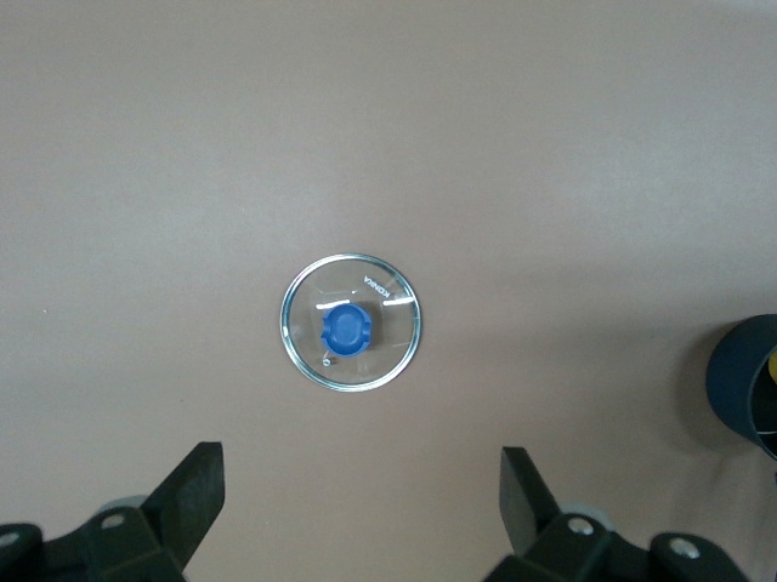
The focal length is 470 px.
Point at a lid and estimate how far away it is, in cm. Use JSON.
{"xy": [352, 312], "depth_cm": 52.9}
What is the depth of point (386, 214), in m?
0.570
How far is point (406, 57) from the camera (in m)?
0.550
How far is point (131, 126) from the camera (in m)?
0.567
